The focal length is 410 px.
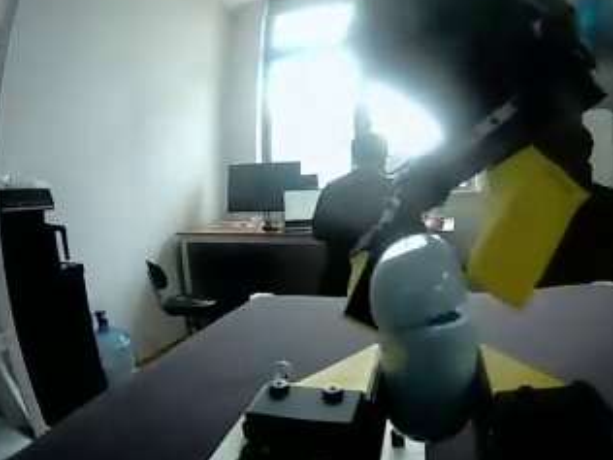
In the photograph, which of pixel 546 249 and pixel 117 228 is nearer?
pixel 546 249

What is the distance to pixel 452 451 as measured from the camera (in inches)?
10.26

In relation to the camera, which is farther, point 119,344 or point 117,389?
point 119,344

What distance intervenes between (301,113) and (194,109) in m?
0.798

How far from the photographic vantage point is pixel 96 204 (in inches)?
79.25

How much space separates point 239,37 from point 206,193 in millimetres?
1264

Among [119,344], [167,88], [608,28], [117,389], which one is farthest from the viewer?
[167,88]

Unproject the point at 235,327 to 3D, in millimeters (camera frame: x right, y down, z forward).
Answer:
(-115, 148, 619)

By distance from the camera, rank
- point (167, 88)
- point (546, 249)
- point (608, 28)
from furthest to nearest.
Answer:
point (167, 88) > point (608, 28) > point (546, 249)

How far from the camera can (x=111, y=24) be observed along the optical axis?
6.376 feet

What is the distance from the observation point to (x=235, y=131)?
10.219 ft

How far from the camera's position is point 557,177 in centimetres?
9.1

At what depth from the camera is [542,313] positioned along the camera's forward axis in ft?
1.700

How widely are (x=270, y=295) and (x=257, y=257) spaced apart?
1923 mm

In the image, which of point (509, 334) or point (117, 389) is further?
point (509, 334)

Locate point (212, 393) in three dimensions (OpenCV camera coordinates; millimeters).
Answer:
(-107, 168, 400)

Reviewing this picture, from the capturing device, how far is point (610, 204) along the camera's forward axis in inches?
48.19

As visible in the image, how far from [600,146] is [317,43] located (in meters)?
2.294

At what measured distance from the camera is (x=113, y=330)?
1688 mm

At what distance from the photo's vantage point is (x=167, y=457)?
28.4 centimetres

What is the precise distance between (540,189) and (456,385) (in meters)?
0.055

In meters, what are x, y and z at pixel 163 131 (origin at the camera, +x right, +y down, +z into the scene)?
(-0.955, -0.601, 2.497)

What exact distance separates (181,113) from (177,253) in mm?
914
